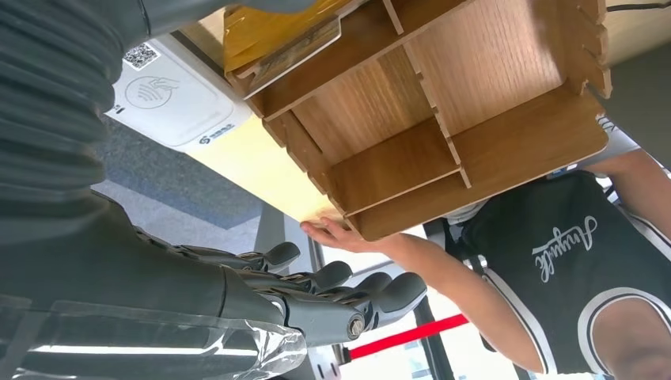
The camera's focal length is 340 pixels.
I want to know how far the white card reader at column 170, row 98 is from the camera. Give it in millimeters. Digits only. 252
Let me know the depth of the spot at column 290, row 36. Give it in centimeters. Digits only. 19.0
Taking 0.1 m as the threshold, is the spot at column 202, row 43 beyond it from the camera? Yes.
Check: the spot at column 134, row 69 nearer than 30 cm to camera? Yes.
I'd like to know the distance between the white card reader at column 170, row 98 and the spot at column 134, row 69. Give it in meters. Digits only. 0.031
